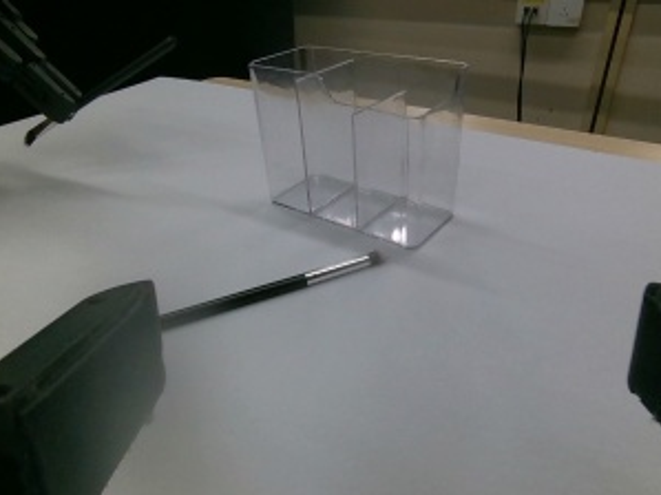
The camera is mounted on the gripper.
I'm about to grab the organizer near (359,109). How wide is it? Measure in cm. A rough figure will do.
About 13 cm.
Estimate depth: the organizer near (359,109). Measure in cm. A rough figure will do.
About 27 cm.
